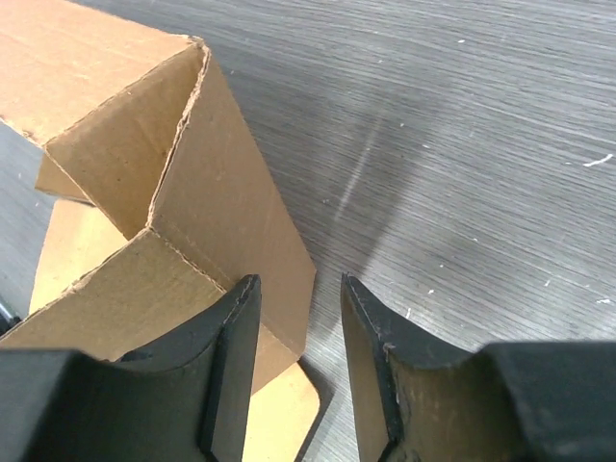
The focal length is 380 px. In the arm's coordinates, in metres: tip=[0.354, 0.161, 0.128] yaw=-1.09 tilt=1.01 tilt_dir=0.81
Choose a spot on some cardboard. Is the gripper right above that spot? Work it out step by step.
Cardboard: at (127, 105)
Spot straight below the gripper: (379, 270)
Error right in the image ~ -0.032 m
Error up in the image ~ 0.057 m
Image right, in the arm's axes = (cos(yaw), sin(yaw)) = (cos(-1.09), sin(-1.09)) = (0.462, -0.887)
Image up, in the arm's axes = (-sin(yaw), cos(yaw)) = (0.887, 0.462)
Move = error right * image right + error up * image up = -0.032 * (0.462, -0.887) + 0.057 * (0.887, 0.462) = (0.036, 0.055) m
Target = tip + move = (0.354, 0.161) + (0.036, 0.055) = (0.390, 0.216) m
Distance to move = sqrt(0.036**2 + 0.055**2) = 0.066 m
Lined up (within 0.02 m)? 0.066 >= 0.02, so no
